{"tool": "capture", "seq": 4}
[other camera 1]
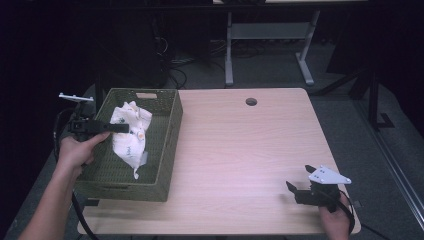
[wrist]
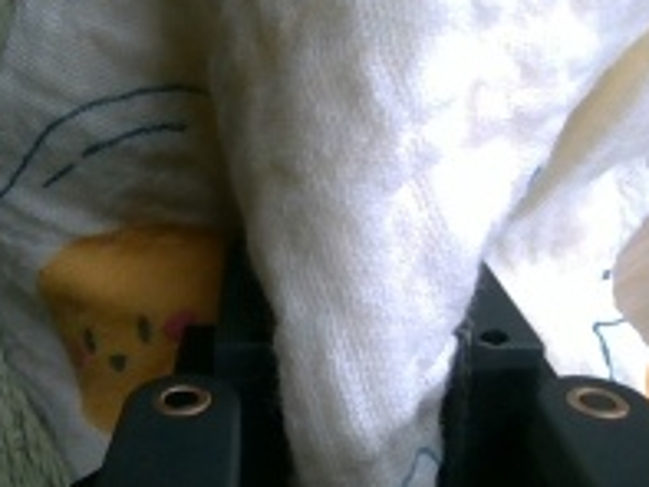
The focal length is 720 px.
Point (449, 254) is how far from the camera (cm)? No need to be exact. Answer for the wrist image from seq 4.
roughly 7 centimetres
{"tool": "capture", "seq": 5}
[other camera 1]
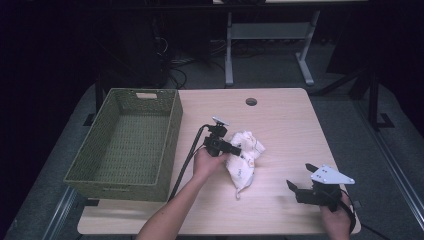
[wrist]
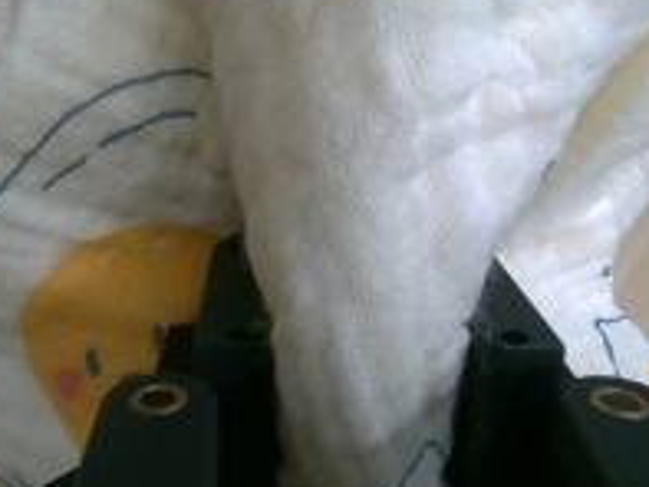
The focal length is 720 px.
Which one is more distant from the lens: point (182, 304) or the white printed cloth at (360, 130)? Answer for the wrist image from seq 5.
point (182, 304)
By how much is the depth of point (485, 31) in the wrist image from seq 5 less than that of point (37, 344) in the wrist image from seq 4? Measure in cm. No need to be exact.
4 centimetres
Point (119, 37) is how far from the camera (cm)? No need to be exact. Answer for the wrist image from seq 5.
roughly 8 centimetres
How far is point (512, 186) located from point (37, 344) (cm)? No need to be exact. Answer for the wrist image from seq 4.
roughly 7 centimetres
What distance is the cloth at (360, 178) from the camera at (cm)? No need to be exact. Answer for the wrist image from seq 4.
roughly 7 centimetres
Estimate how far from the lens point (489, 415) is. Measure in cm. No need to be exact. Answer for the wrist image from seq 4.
roughly 8 centimetres
